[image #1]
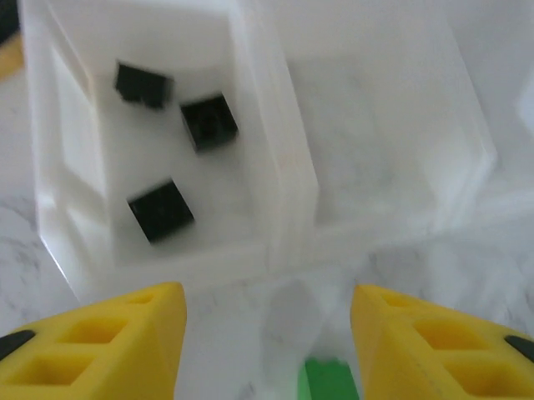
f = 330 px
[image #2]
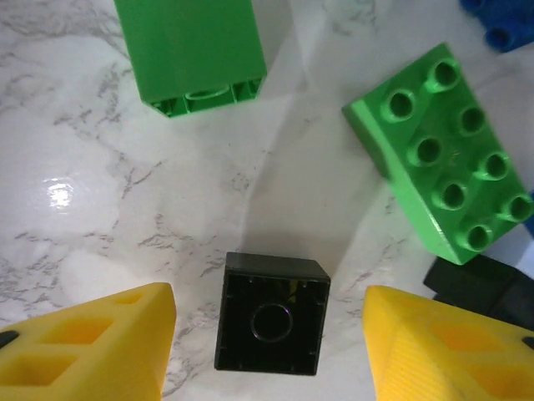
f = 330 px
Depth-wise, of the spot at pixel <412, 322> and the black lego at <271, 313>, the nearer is the spot at pixel <412, 322>.
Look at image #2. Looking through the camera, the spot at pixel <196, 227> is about 11.5 cm away.
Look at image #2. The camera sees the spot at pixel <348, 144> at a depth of 11.7 cm.
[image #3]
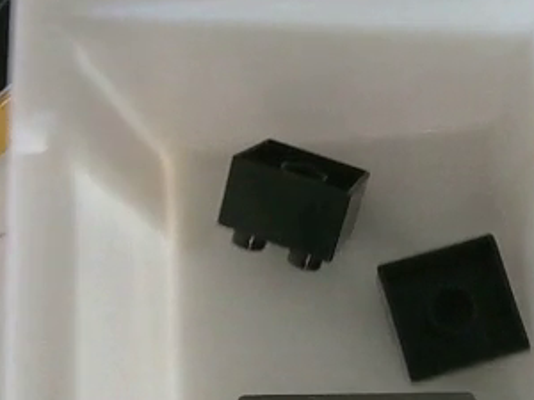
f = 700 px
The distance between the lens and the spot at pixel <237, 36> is 15.6 cm.
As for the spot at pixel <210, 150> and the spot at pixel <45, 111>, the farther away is the spot at pixel <210, 150>.
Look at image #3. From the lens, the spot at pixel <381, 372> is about 19.3 cm away.
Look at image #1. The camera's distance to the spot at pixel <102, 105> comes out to 23.6 cm.
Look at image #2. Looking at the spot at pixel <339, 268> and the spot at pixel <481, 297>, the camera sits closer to the spot at pixel <481, 297>.
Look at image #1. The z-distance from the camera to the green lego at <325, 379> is 20.7 cm.
